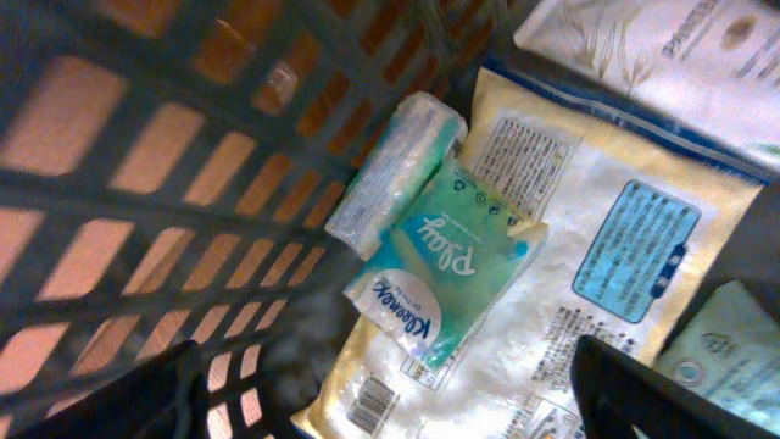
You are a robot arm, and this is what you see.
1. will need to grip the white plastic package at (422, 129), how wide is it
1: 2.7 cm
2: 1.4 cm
1
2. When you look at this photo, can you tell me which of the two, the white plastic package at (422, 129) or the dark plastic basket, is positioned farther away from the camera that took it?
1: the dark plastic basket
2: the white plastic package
2
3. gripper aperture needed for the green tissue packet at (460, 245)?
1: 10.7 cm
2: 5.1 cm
2
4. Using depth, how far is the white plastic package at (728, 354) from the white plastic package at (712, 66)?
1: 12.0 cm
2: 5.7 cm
1
